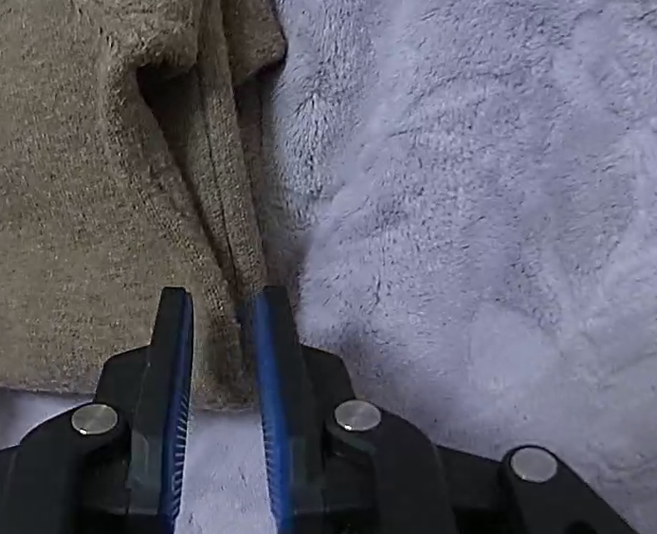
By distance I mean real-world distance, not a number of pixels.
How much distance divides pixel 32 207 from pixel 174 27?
7.0 cm

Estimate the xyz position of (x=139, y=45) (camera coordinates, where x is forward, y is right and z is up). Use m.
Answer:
(0.125, -0.044, 0.052)

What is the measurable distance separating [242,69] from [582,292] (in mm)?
104

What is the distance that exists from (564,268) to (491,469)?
60 mm

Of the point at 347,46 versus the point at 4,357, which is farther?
the point at 4,357

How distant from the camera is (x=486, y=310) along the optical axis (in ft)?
0.44

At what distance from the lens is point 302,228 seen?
5.95 inches

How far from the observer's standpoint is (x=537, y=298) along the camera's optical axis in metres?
0.13

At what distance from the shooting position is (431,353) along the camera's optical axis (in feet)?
0.46

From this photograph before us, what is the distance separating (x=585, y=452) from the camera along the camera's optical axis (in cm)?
12.4

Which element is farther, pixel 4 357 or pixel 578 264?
pixel 4 357

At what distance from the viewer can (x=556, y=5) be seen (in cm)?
12.5

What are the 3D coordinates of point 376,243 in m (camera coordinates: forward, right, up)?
(0.144, 0.012, 0.006)

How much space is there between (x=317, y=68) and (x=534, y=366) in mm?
93

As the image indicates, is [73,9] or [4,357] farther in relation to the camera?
[4,357]

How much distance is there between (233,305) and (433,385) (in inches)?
2.08

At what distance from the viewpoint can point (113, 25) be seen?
130 mm

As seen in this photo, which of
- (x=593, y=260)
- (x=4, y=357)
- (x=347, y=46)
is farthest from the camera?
(x=4, y=357)

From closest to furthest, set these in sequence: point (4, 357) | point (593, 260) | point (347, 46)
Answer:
point (593, 260)
point (347, 46)
point (4, 357)

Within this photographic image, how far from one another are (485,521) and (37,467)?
6.2 cm

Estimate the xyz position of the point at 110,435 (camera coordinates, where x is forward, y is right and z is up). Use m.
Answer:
(0.078, -0.030, -0.025)

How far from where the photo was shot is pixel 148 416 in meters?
0.08

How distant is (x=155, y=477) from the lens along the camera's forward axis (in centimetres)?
7.5
